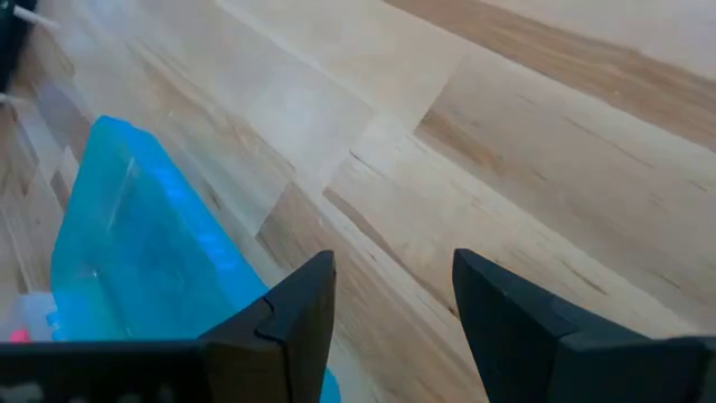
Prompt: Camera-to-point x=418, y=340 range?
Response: In camera coordinates, point x=418, y=340 has a depth of 14.3 centimetres.

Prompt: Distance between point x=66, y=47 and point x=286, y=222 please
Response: The estimated distance from point x=286, y=222 to point x=66, y=47 is 35.9 centimetres.

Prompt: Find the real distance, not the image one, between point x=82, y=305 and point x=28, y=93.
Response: As the crow flies, point x=82, y=305 to point x=28, y=93 is 30.5 centimetres.

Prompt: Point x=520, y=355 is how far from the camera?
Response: Seen from the camera, point x=520, y=355 lies at a depth of 7.0 centimetres.

